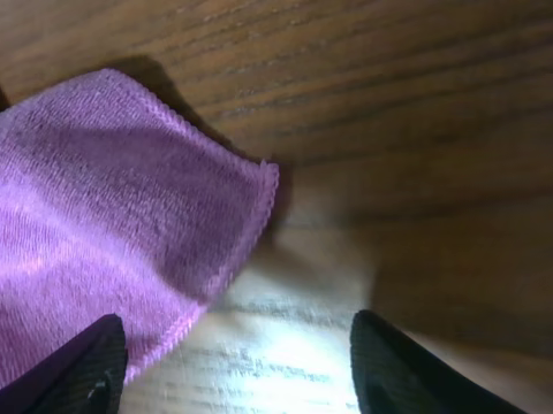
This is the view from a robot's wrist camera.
how far do I still have to push forward to be even with the purple cloth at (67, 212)
Measure in m. Answer in a sentence.
Answer: Looking down the gripper's axis, the fingertips are behind the purple cloth by 0.028 meters.
sideways + vertical offset from gripper axis to the purple cloth
Measure in m. Answer in a sentence.
Answer: To face the purple cloth head-on, the hand should translate 0.049 meters left and 0.023 meters up.
